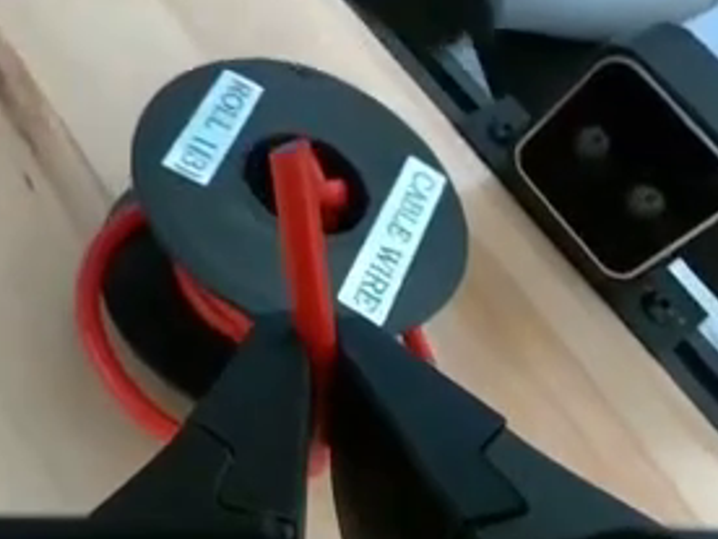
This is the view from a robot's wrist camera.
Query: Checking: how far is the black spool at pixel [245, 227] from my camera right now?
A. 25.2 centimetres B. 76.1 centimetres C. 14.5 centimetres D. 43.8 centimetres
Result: C
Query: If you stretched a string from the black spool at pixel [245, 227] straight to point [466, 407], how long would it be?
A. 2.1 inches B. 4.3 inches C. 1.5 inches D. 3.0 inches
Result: D
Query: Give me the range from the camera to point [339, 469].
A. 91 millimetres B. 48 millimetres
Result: A
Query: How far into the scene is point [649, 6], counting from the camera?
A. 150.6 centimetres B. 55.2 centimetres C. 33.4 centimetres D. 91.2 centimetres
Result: B
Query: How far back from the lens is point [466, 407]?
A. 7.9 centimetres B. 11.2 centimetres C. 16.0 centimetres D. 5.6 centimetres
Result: A
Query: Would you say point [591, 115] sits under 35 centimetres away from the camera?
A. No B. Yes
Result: B
